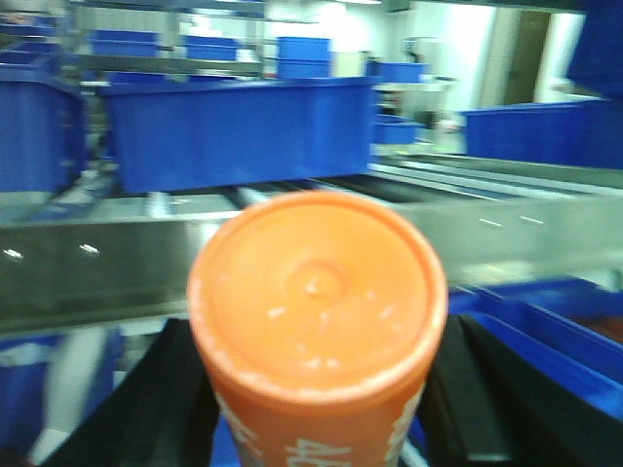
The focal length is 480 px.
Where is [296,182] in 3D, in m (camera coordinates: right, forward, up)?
(-0.026, 0.867, 0.064)

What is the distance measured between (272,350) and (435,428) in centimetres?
3.3

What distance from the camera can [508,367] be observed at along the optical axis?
8.4 cm

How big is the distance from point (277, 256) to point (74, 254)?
39.5 centimetres

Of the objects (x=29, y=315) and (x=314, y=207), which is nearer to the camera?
(x=314, y=207)

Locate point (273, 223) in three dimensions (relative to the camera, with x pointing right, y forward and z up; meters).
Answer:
(-0.007, 0.092, -0.001)

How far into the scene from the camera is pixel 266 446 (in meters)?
0.084

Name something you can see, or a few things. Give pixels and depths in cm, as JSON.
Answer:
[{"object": "small orange capacitor can", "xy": [316, 293], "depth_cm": 8.5}]

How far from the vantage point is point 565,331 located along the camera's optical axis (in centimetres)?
104.1

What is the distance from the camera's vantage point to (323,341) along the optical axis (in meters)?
0.079

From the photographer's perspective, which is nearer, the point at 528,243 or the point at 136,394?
the point at 136,394

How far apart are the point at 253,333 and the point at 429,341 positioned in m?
0.029

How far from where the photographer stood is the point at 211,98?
0.767 meters

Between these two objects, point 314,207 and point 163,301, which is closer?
point 314,207

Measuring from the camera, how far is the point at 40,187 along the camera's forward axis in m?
0.613

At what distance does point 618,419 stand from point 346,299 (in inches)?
1.70

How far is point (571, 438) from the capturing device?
0.064 metres

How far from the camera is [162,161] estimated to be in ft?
2.557
